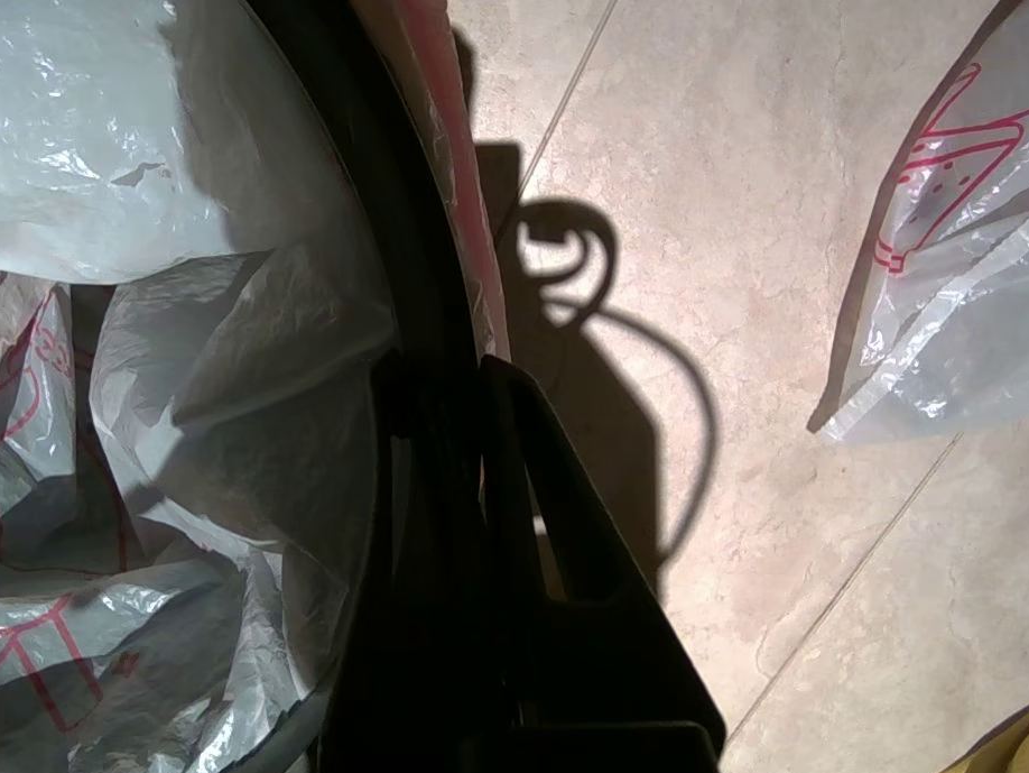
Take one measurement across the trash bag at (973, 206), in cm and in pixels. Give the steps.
Real size ≈ 18.6 cm
Endpoints: (973, 54), (973, 428)
Size in the image = 428 - 54 = 374 px
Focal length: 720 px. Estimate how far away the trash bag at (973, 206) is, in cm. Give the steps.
Distance = focal length · real size / size in the image = 720 · 18.6 / 374 = 35.8 cm
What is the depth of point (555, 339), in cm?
41.0
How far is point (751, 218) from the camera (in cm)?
38.7
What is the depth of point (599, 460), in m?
0.43
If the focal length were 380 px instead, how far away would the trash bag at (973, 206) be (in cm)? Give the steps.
Distance = focal length · real size / size in the image = 380 · 18.6 / 374 = 18.9 cm
